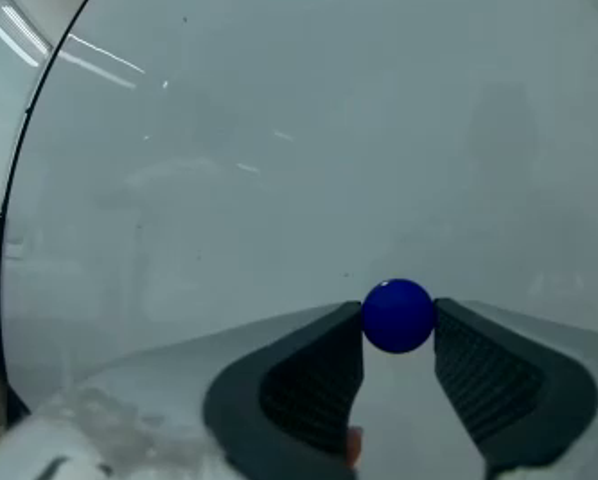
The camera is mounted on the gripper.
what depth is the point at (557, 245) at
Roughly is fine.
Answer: About 14 centimeters from the camera.
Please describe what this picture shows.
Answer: The picture shows two dark gripper jaws with a shiny blue ball between their tips, set against a large, glossy, pale grey surface with faint reflections and a dark curved edge on the left.
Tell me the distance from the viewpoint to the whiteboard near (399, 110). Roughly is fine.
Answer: Depth: 18 centimeters.
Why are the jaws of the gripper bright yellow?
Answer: The jaws of the gripper are not bright yellow; they are dark, nearly black.
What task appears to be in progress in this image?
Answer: A gripper appears to be holding a small round object in front of a glossy, pale surface, possibly to place it there or remove it.
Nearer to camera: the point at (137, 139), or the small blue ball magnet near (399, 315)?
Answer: The small blue ball magnet near (399, 315) is nearer the lens.
